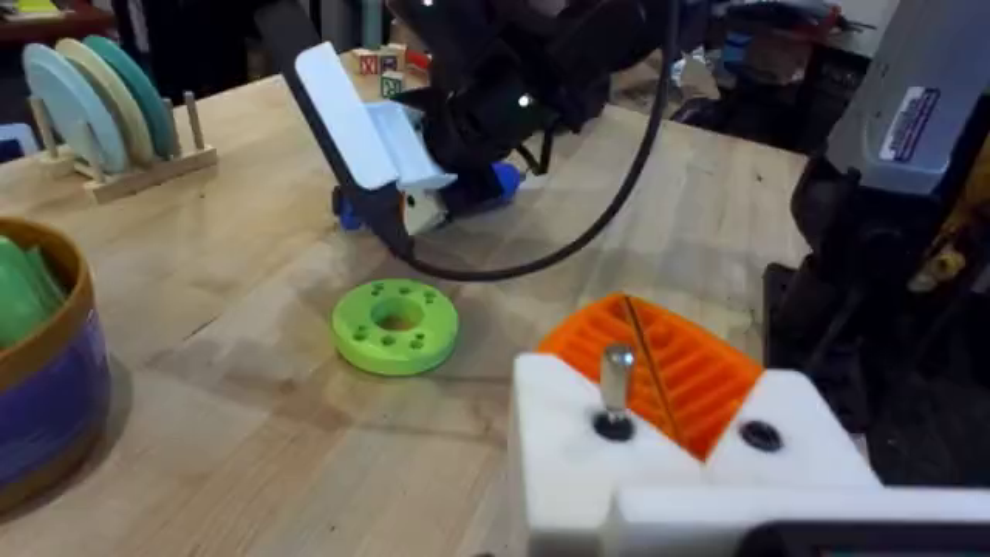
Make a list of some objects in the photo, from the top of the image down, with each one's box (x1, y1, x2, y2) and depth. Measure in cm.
1. colored plate: [84, 36, 173, 158], 49.3 cm
2. colored plate: [56, 39, 155, 166], 47.1 cm
3. colored plate: [23, 43, 128, 173], 46.5 cm
4. wooden letter block: [356, 50, 379, 76], 87.3 cm
5. wooden letter block: [381, 71, 404, 97], 80.2 cm
6. purple and brown pot: [0, 218, 110, 512], 25.5 cm
7. green plastic object: [331, 278, 458, 376], 41.3 cm

